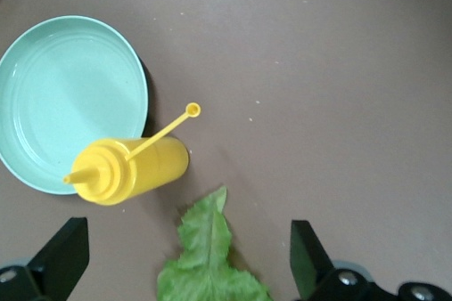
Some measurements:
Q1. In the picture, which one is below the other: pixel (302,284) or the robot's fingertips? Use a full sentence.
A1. Pixel (302,284) appears below the robot's fingertips in the picture.

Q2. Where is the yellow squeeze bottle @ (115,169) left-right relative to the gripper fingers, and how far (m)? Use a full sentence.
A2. For the fingers to line up with the yellow squeeze bottle @ (115,169), the hand should shift 0.055 meters to the left.

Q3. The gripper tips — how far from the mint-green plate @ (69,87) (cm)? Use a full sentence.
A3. The gap from the gripper tips to the mint-green plate @ (69,87) is around 29.8 centimeters.

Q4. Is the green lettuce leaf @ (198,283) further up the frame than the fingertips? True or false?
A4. False.

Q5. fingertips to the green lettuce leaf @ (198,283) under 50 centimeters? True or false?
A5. True.

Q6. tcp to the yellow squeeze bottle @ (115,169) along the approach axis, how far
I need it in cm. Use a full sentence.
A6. The approach depth from the fingertips to the yellow squeeze bottle @ (115,169) is about 6.9 centimeters.

